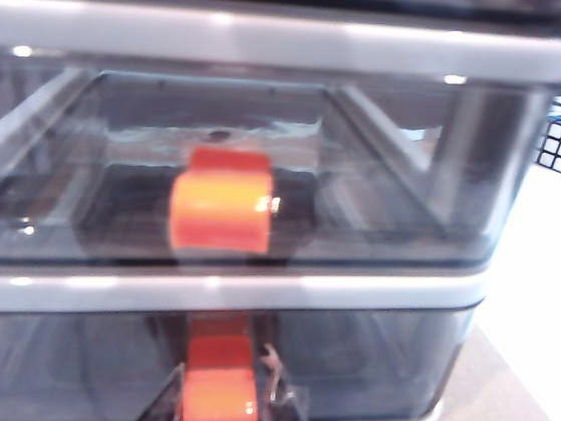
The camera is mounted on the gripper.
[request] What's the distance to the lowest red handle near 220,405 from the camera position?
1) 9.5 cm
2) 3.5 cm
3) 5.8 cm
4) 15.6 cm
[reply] 1) 9.5 cm
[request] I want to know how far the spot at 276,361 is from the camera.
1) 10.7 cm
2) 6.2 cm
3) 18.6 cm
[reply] 1) 10.7 cm
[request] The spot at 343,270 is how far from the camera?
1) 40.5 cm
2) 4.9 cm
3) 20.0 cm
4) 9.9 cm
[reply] 4) 9.9 cm
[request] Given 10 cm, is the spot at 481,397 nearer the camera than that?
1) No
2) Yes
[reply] 1) No
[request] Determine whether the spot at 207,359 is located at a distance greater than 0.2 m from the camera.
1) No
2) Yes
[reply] 1) No
